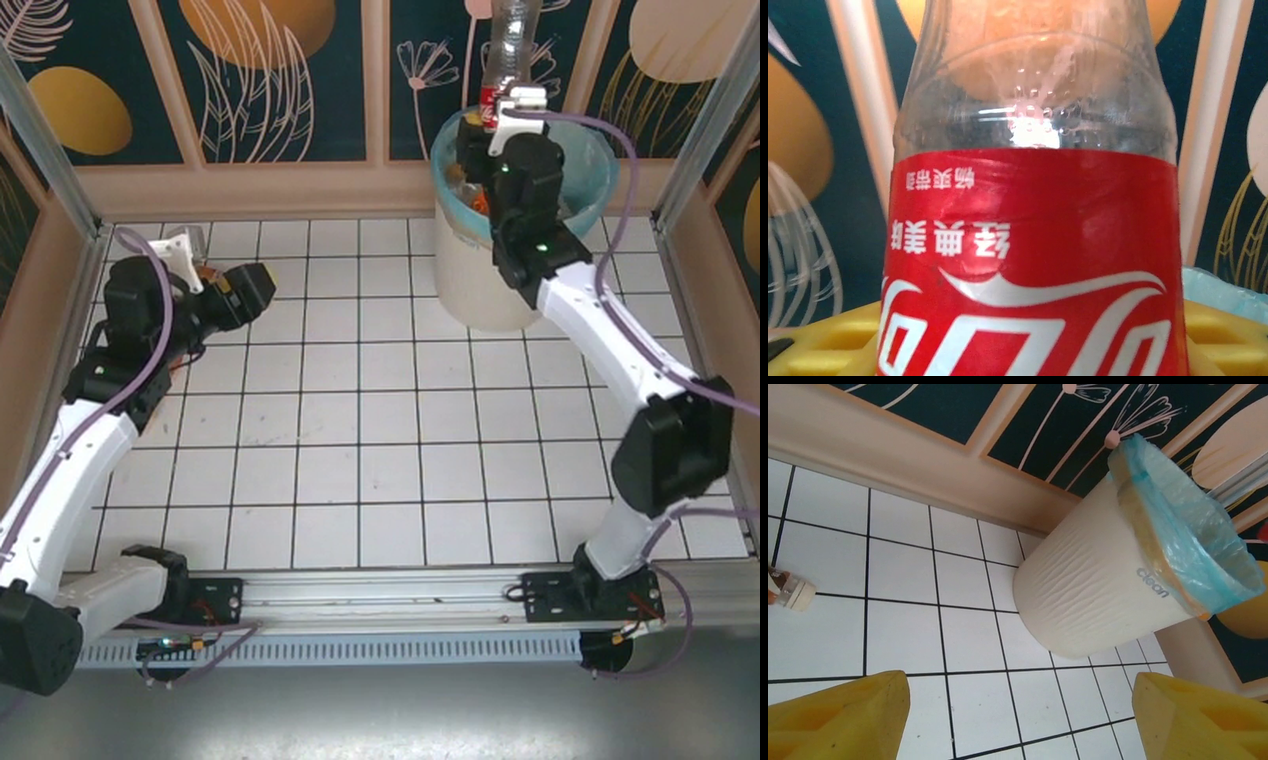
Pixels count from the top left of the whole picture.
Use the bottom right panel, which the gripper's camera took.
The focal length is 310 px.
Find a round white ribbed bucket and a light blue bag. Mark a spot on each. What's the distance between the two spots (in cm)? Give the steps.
Round white ribbed bucket: at (1096, 588), depth ≈ 42.8 cm
Light blue bag: at (1190, 540), depth ≈ 33.2 cm
Offset in the image plane ≈ 9.5 cm
Depth offset = 42.8 − 33.2 = 9.6 cm
Total distance = √(offset in the image plane² + depth offset²) = √(9.5² + 9.6²) = 13.5 cm
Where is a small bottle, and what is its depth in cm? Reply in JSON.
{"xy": [789, 591], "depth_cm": 31.6}
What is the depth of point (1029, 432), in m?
0.52
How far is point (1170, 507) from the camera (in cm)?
34.0
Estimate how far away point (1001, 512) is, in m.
0.66
